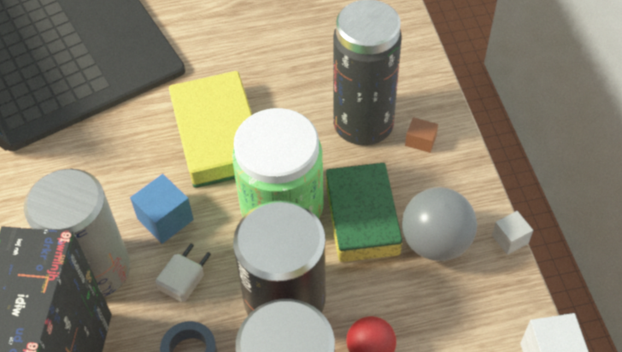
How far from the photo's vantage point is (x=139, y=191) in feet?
2.682

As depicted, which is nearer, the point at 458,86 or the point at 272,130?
the point at 272,130

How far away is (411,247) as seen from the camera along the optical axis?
31.27 inches

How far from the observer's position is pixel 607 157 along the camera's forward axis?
1298 millimetres

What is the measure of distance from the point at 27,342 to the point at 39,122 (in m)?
0.341

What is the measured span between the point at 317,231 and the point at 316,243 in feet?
0.039

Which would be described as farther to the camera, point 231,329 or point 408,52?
point 408,52

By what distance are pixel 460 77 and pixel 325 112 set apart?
0.867 m

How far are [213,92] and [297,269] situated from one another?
27.6 cm

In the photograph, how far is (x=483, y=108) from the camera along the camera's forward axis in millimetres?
1682

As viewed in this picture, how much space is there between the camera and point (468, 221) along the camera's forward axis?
0.773 m

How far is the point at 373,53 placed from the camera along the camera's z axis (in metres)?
0.776

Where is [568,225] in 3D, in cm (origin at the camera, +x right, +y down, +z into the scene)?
(43.5, 8.4, 149.2)

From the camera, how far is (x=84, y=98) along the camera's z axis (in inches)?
36.16

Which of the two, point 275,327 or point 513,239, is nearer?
point 275,327

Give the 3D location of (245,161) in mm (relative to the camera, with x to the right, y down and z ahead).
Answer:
(-56, -12, 751)

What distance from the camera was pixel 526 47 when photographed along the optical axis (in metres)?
1.515
